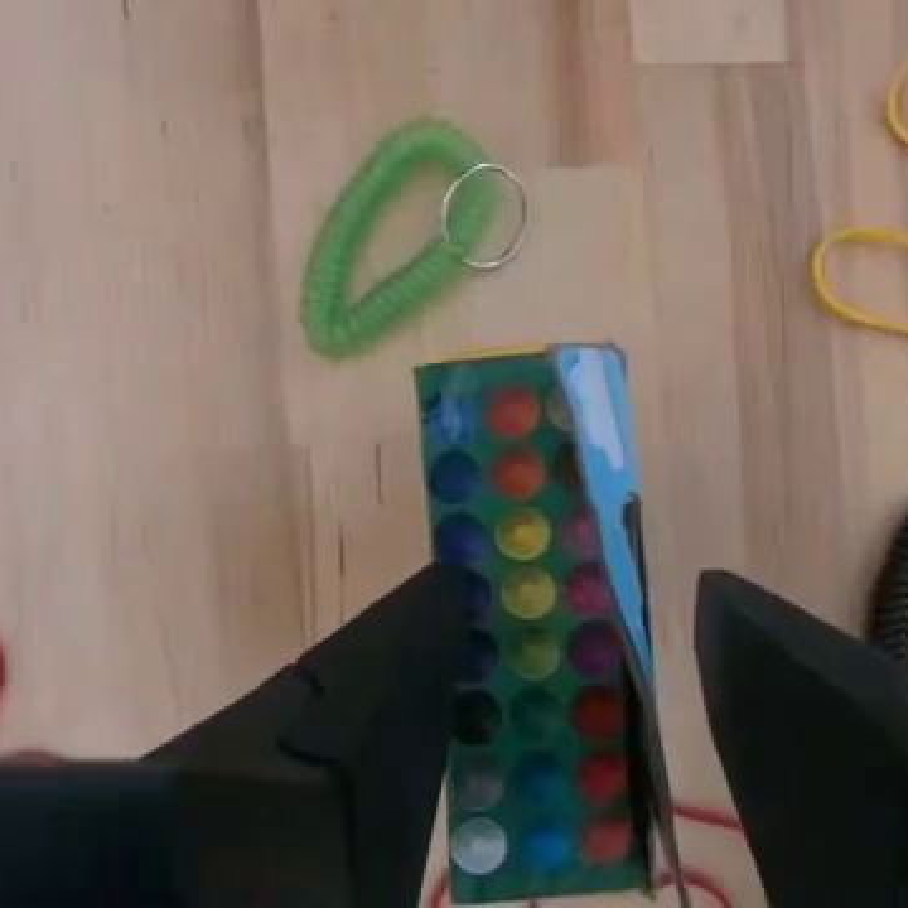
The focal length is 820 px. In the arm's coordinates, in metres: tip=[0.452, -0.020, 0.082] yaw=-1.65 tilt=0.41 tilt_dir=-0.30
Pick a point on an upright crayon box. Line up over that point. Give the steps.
Upright crayon box: pixel (472, 546)
Where the gripper would land: (597, 600)
Offset right in the picture ≈ -0.017 m
Offset up in the picture ≈ 0.008 m
Picture right, in the arm's axes = (cos(yaw), sin(yaw)) = (cos(-1.65), sin(-1.65)) = (-0.079, -0.997)
Picture up, in the arm's axes = (-sin(yaw), cos(yaw)) = (0.997, -0.079)
Move = offset right × picture right + offset up × picture up = -0.017 × (-0.079, -0.997) + 0.008 × (0.997, -0.079) = (0.009, 0.016) m
New position = tip + move = (0.452, -0.020) + (0.009, 0.016) = (0.461, -0.004) m
Distance to move = √(0.009² + 0.016²) = 0.018 m
Lined up before moving (within 0.02 m)? 0.018 < 0.02, so yes
